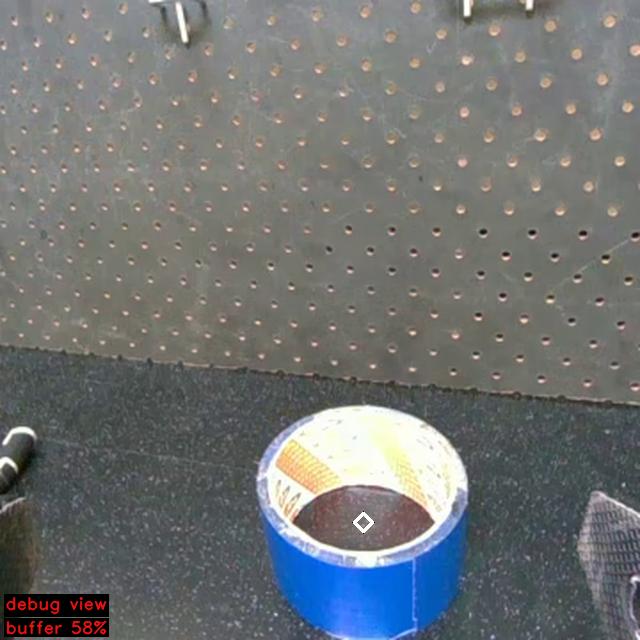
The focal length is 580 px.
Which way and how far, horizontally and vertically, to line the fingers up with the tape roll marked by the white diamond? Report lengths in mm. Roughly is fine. That's 24 millimeters to the right and 150 millimeters down.
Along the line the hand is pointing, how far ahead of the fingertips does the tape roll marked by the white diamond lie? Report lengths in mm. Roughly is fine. Approx. 137 millimeters.
